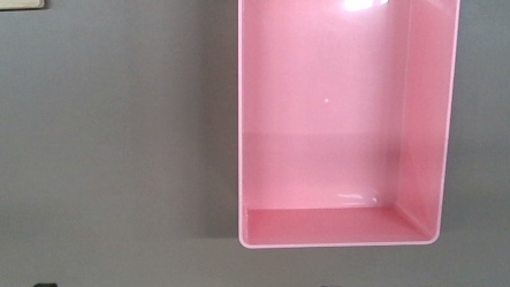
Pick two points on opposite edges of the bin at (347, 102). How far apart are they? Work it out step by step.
Physical span: about 25.2 cm
Opposite edges: (238, 106), (450, 106)
Apparent span = 450 - 238 = 212 px
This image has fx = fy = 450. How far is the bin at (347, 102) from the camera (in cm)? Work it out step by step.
Depth = focal length * physical span / apparent span = 450 * 25.2 / 212 = 53.5 cm
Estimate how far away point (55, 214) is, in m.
0.619
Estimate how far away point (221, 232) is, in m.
0.629
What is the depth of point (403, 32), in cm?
57.6
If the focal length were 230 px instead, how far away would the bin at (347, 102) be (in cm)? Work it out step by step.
Depth = focal length * physical span / apparent span = 230 * 25.2 / 212 = 27.3 cm
